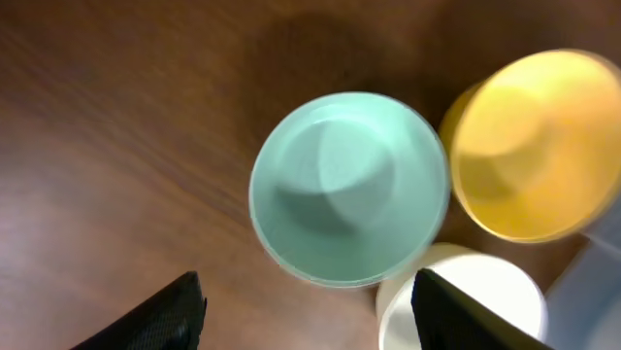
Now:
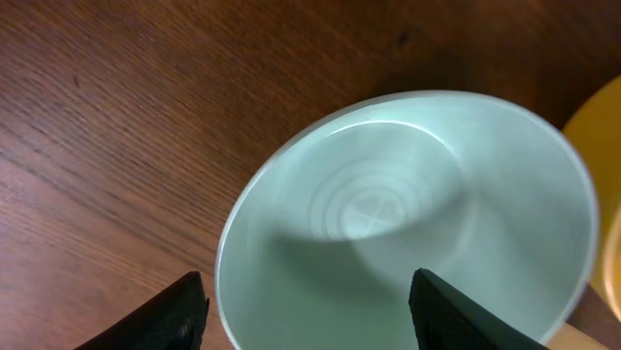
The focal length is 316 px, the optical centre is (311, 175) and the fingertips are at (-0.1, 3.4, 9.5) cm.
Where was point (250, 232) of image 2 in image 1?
[264, 189]
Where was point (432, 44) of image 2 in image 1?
[362, 76]
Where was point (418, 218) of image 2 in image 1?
[365, 177]
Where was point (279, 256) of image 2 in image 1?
[282, 204]
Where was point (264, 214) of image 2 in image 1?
[271, 176]
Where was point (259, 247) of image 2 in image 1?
[270, 198]
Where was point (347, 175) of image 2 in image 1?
[320, 151]
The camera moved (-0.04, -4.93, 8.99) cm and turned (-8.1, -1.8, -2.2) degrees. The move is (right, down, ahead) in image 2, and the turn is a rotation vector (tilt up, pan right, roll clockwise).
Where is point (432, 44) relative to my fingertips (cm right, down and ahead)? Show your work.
In image 1: (362, 76)
Lens distortion: small
With the camera's turn undone = (362, 76) rotated by (8.1, 1.8, 2.2) degrees = (380, 26)
Shift in x = 380 - 432 = -52 px
Pixels from centre = 380 - 311 = 69 px
Depth = (focal length * move right - pixels from centre * move ahead) / shift = (316 * (-0.04) - 69 * 8.99) / (-52) = (-12.64 - 620.31) / (-52) = -632.95 / (-52) = 12.2 cm
Right of the camera = (x - centre x) * depth / focal length = (432 - 311) * 12.2 / 316 = 4.7 cm
Down from the camera = (y - centre y) * depth / focal length = (44 - 175) * 12.2 / 316 = -5.1 cm
From the fingertips = (right, down, depth) - fingertips = (4.7, -5.1, 12.2) - (-0.1, 3.4, 9.5) = (4.8, -8.5, 2.7) cm
Would the fingertips close on that exact spot? no
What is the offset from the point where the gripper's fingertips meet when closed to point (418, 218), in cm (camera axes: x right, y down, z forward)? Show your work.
In image 1: (365, 177)
Lens distortion: small
With the camera's turn undone = (365, 177) rotated by (8.1, 1.8, 2.2) degrees = (377, 134)
Shift in y = 134 - 218 = -84 px
Pixels from centre = 134 - 175 = -41 px
Depth = (focal length * move down - pixels from centre * move ahead) / shift = (316 * (-4.93) - (-41) * 8.99) / (-84) = (-1557.88 - (-368.59)) / (-84) = -1189.29 / (-84) = 14.2 cm
Right of the camera = (x - centre x) * depth / focal length = (418 - 311) * 14.2 / 316 = 4.8 cm
Down from the camera = (y - centre y) * depth / focal length = (218 - 175) * 14.2 / 316 = 1.9 cm
From the fingertips = (right, down, depth) - fingertips = (4.8, 1.9, 14.2) - (-0.1, 3.4, 9.5) = (4.9, -1.5, 4.7) cm
Would the fingertips close on that exact spot? no
